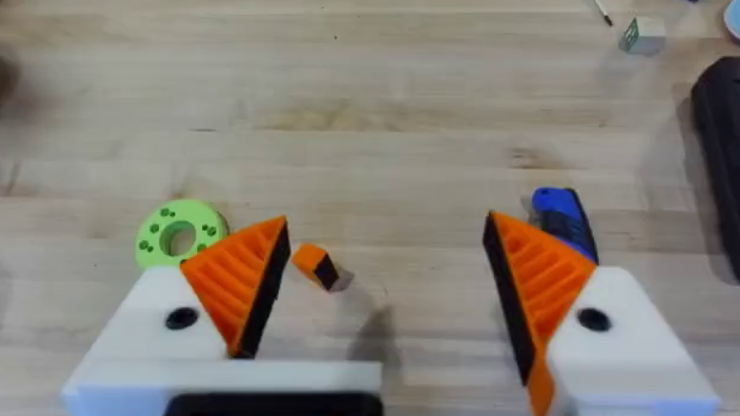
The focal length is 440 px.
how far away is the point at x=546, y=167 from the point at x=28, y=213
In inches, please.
Close to 22.5 in.

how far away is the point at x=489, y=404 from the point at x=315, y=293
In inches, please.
Close to 7.4 in.

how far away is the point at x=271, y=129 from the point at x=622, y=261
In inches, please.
Close to 15.7 in.

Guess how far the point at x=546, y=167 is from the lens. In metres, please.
It's about 0.471 m away.

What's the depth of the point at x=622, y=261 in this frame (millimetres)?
It's roughly 428 mm from the lens.

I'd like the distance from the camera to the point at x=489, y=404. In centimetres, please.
Approximately 38.9 cm.

